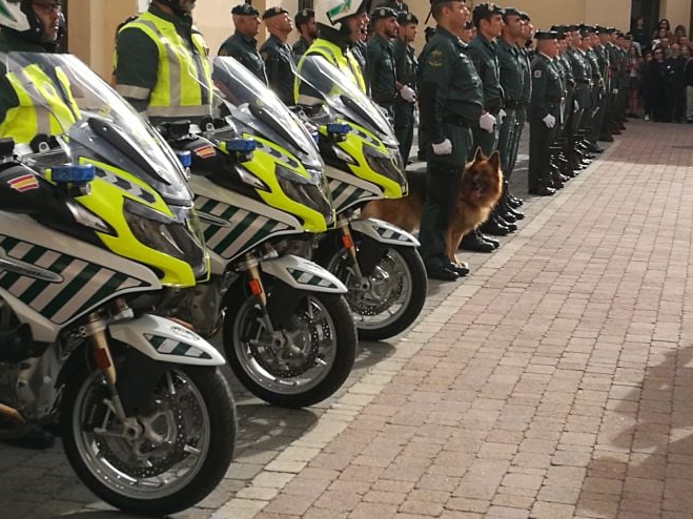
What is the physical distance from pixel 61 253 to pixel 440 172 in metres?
6.03

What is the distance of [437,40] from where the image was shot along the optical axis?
35.5ft

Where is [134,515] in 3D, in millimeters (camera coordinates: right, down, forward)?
(-764, 921, 5148)

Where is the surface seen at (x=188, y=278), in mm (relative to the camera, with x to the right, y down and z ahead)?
(-554, 68, 5008)

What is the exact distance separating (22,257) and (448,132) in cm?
626

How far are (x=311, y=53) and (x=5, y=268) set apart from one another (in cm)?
371

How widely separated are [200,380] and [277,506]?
0.66 metres

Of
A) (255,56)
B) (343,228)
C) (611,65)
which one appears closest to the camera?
(343,228)

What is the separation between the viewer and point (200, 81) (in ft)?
22.8

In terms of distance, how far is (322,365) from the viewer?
649cm

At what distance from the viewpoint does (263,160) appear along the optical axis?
21.0 ft

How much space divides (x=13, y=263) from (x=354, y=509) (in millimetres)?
1538

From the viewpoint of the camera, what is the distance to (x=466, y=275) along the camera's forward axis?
10.6 meters

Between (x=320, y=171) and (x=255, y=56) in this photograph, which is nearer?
(x=320, y=171)

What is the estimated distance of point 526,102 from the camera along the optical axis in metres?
14.5

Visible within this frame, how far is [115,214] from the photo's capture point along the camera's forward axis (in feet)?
16.0

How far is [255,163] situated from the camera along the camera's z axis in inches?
251

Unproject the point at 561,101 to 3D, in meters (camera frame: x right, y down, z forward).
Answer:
(2.56, -1.89, 16.88)

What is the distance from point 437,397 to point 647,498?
162cm

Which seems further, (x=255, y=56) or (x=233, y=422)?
(x=255, y=56)

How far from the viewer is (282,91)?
1505 centimetres

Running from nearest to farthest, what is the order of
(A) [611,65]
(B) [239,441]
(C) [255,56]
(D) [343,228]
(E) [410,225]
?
(B) [239,441] → (D) [343,228] → (E) [410,225] → (C) [255,56] → (A) [611,65]

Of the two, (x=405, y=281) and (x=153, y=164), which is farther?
(x=405, y=281)
